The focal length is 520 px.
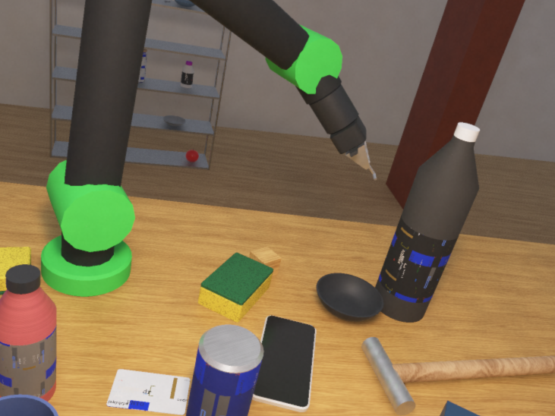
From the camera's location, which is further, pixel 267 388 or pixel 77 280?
pixel 77 280

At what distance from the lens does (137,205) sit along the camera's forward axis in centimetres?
95.3

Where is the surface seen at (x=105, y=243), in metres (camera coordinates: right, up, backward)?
(-0.230, -0.047, -0.693)

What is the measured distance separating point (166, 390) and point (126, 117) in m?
0.33

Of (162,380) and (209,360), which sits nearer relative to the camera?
(209,360)

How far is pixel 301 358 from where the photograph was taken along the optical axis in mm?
685

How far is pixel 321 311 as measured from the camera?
79.3 cm

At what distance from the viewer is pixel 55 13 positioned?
2200 mm

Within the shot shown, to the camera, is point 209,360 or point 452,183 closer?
point 209,360

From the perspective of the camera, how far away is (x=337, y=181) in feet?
9.06

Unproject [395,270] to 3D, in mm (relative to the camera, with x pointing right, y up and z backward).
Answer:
(179, -95, -786)

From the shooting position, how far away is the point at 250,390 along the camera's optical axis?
52.5cm

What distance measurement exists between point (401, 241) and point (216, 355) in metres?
0.37

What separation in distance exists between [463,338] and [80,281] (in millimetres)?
573

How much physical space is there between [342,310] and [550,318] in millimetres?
393

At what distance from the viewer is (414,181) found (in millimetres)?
749

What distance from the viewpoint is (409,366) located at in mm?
689
